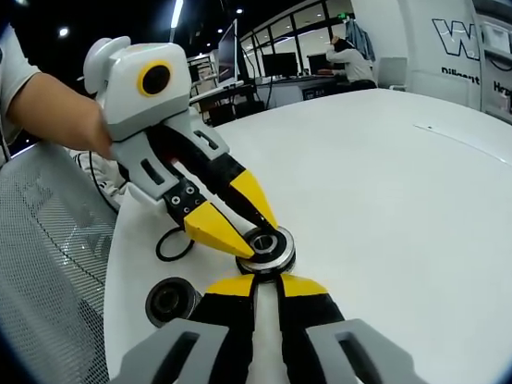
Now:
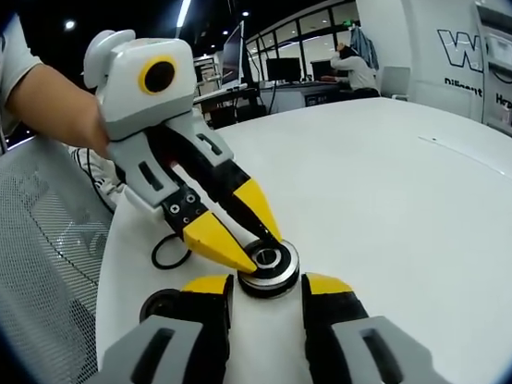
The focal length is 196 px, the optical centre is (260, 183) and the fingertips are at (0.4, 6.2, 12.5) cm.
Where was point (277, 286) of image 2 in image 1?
[273, 270]
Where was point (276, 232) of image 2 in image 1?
[272, 220]
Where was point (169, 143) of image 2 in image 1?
[168, 141]
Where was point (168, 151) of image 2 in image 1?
[168, 148]
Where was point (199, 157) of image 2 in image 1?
[196, 152]
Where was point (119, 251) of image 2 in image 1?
[125, 247]
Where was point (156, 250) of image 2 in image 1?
[160, 243]
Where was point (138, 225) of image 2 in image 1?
[142, 221]
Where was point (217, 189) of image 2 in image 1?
[215, 181]
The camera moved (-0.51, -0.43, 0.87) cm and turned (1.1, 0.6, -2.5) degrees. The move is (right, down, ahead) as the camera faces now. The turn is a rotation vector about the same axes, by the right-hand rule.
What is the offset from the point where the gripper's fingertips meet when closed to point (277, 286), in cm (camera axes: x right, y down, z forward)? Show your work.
In image 1: (273, 270)
Lens distortion: too large to triangulate
Depth by eye ≈ 10.9 cm
Right of the camera ≈ 1.1 cm
Down from the camera ≈ 6.4 cm
Offset = (right, down, depth) − fingertips = (1.1, 6.4, 10.9) − (0.4, 6.2, 12.5) = (0.7, 0.2, -1.6) cm
Between the fingers? yes
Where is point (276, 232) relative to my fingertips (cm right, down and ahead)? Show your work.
In image 1: (272, 220)
Lens distortion: small
Without the rotation = (272, 220) rotated by (-1.1, -0.6, 2.5) degrees = (268, 224)
Parallax in x = 268 − 276 = -8 px, too small to triangulate
Depth by eye ≈ 13.1 cm
Right of the camera = (x − centre x) × depth ÷ focal length = (276 − 260) × 13.1 ÷ 196 = 1.1 cm
Down from the camera = (y − centre y) × depth ÷ focal length = (232 − 183) × 13.1 ÷ 196 = 3.3 cm
Offset = (right, down, depth) − fingertips = (1.1, 3.3, 13.1) − (0.4, 6.2, 12.5) = (0.7, -2.9, 0.6) cm
Between the fingers? no
